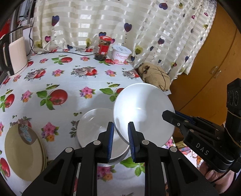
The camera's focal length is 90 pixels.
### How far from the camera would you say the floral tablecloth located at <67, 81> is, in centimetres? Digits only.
30.9

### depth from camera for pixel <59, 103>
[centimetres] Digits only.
24.7

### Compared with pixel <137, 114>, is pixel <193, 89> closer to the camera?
No

